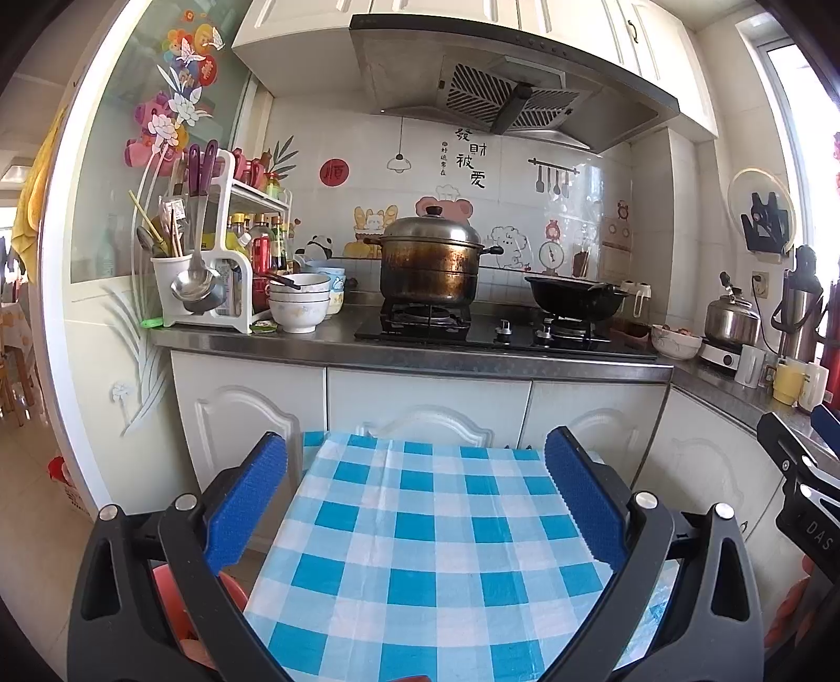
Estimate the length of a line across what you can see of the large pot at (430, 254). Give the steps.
Physical span: about 26.6 cm
Edge pixels: (384, 233), (475, 293)
Span in the image = sqrt((475 - 384)^2 + (293 - 233)^2) = 109 px
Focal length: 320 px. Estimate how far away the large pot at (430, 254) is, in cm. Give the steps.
Distance = focal length * physical span / span in the image = 320 * 26.6 / 109 = 78.1 cm
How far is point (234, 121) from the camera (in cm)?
77.6
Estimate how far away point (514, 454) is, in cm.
62.0
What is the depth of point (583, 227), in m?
1.047
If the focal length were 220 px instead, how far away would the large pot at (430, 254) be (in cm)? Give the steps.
Distance = focal length * physical span / span in the image = 220 * 26.6 / 109 = 53.7 cm
